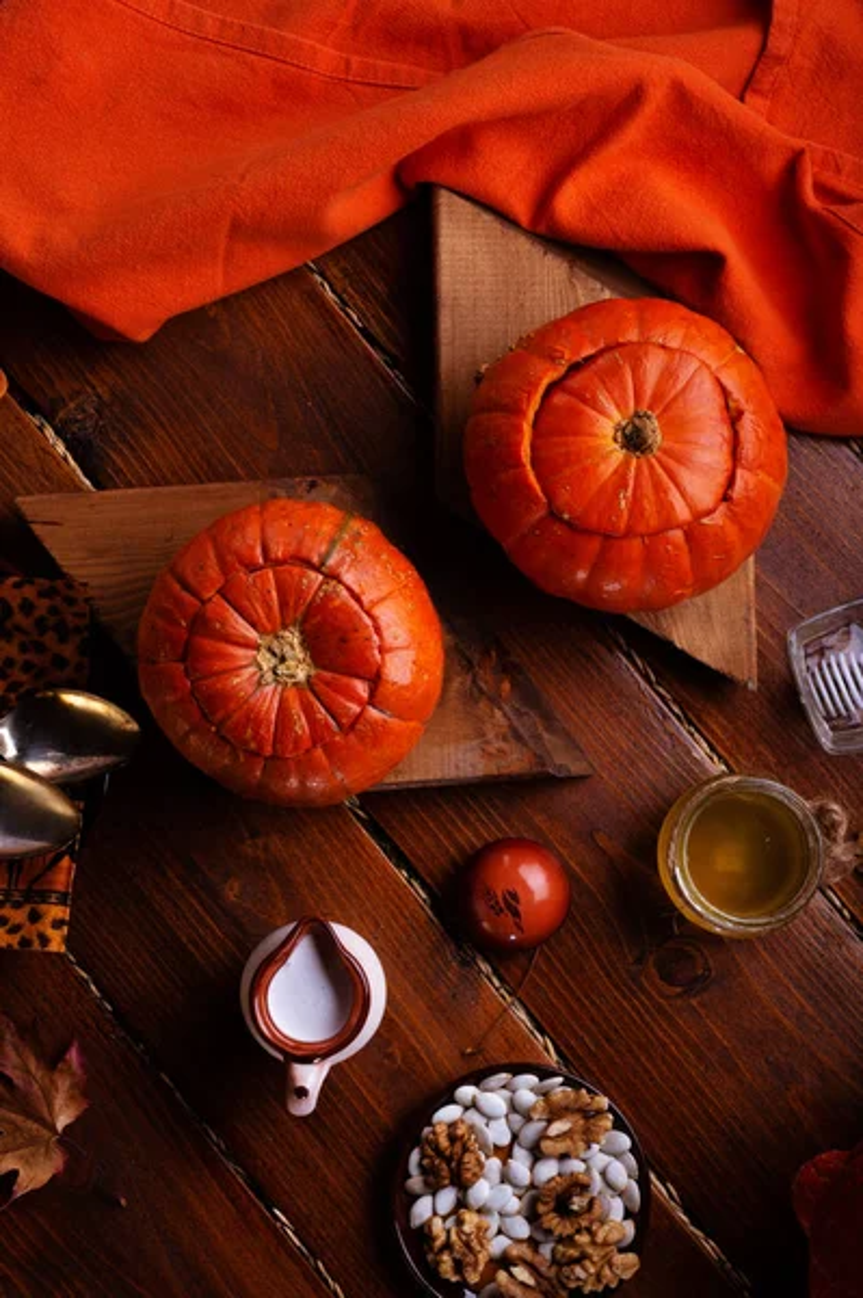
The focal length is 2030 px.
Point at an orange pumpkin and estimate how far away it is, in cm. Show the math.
Location: (626, 455)
Edges: (466, 440), (784, 470)
Size in the image = sqrt((784 - 466)^2 + (470 - 440)^2) = 319 px
Physical size: about 11.9 cm
Distance from the camera = focal length * physical size / size in the image = 2030 * 11.9 / 319 = 75.7 cm
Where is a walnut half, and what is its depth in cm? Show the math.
Location: (459, 1247)
Edges: (459, 1279), (463, 1208)
Size in the image = sqrt((463 - 459)^2 + (1279 - 1208)^2) = 71 px
Physical size: about 2.8 cm
Distance from the camera = focal length * physical size / size in the image = 2030 * 2.8 / 71 = 80.1 cm
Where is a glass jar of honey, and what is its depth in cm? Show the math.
Location: (740, 855)
Edges: (660, 846), (822, 862)
Size in the image = sqrt((822 - 660)^2 + (862 - 846)^2) = 163 px
Physical size: about 6.6 cm
Distance from the camera = focal length * physical size / size in the image = 2030 * 6.6 / 163 = 82.2 cm
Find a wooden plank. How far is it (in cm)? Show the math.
Location: (169, 518)
Edges: (31, 496), (589, 769)
Size in the image = sqrt((589 - 31)^2 + (769 - 496)^2) = 621 px
Physical size: about 25.2 cm
Distance from the camera = focal length * physical size / size in the image = 2030 * 25.2 / 621 = 82.4 cm
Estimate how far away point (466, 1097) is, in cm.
81.9
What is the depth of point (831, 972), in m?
0.837
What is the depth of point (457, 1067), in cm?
83.2
